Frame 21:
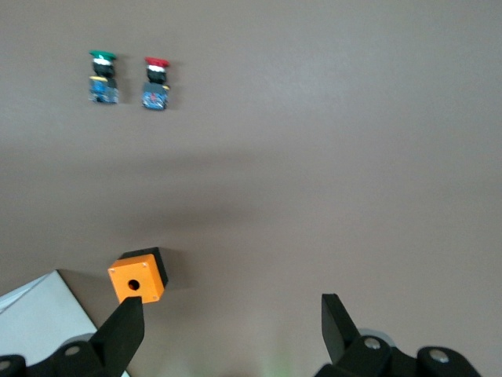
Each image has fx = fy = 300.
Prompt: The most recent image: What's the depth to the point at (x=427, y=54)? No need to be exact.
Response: Roughly 49 cm

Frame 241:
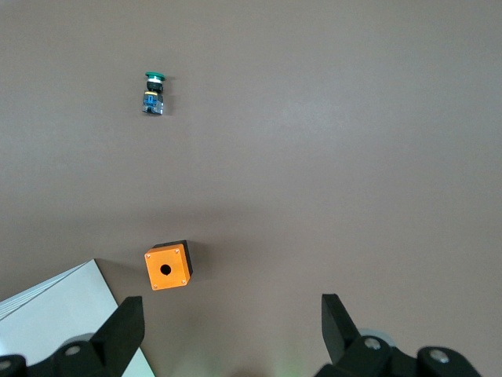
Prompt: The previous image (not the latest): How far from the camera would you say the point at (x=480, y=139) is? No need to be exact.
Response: Roughly 53 cm

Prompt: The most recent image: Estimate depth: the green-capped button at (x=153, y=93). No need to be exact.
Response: Roughly 60 cm

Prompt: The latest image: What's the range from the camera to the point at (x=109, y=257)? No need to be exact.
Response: Roughly 67 cm

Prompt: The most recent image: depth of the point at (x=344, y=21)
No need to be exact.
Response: Roughly 61 cm

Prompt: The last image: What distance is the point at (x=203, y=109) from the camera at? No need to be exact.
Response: Roughly 63 cm

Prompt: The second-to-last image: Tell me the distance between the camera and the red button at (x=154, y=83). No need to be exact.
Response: Roughly 49 cm

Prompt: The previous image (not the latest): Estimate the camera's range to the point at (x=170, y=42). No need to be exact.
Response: Roughly 50 cm

